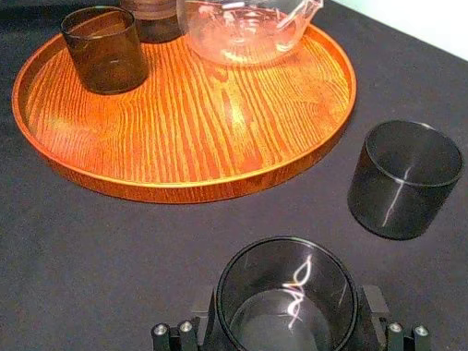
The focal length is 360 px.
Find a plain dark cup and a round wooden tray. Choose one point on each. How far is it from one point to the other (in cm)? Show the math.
Plain dark cup: at (409, 165), depth ~ 28.4 cm
Round wooden tray: at (206, 131), depth ~ 32.4 cm
Difference across the image ~ 17.0 cm
Depth difference = 32.4 - 28.4 = 4.0 cm
Total distance = sqrt(difference across the image**2 + depth difference**2) = sqrt(17.0**2 + 4.0**2) = 17.5 cm
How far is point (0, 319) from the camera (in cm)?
21.1
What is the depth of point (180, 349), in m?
0.15
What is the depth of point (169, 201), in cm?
26.9
